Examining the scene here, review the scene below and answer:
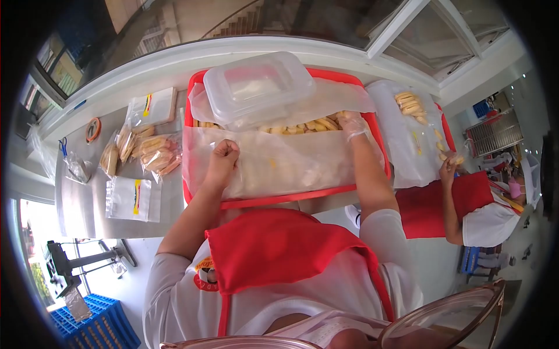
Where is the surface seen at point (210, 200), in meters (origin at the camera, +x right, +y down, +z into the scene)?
(-0.144, 0.048, 0.331)

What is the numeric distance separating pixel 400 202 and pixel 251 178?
72.9 cm

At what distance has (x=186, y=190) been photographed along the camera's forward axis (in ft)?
1.229

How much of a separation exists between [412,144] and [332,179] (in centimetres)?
41.5

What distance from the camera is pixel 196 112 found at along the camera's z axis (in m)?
0.387

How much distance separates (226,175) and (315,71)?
1.619 feet

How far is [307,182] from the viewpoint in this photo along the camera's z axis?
18.07 inches

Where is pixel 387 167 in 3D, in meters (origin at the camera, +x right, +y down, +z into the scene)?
(0.344, -0.028, 0.515)

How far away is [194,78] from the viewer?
0.437 meters

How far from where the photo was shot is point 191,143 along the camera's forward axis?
40.6 cm

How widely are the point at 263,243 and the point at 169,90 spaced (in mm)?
591

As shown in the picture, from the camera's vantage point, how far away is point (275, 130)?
0.496 meters

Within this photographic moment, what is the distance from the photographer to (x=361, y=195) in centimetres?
39.8

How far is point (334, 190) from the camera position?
1.516 feet

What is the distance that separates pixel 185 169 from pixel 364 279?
1.385ft

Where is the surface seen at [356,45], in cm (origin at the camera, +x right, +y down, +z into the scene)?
(31.7, -57.1, 57.4)

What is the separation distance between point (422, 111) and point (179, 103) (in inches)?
39.50

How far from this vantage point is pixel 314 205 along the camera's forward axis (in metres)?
0.675
